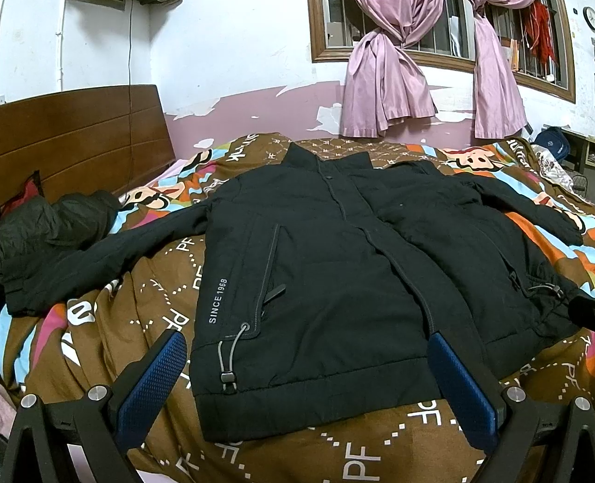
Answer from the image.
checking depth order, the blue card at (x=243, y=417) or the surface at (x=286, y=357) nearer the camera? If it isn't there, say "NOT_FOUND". NOT_FOUND
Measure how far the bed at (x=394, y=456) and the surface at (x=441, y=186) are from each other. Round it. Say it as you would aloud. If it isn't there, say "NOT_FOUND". forty-nine centimetres
